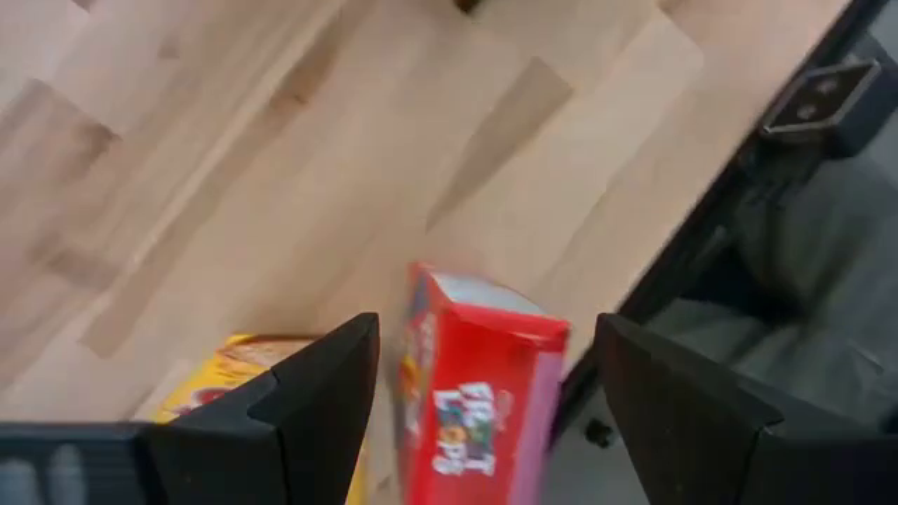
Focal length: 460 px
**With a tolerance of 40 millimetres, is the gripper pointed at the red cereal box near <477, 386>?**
yes

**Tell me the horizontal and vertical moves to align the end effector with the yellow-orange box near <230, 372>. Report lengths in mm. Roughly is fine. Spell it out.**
one hundred two millimetres to the left and fifty-four millimetres down

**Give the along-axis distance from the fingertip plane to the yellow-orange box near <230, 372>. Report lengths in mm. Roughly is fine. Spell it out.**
sixty-three millimetres

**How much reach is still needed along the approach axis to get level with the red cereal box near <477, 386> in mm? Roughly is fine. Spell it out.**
nineteen millimetres

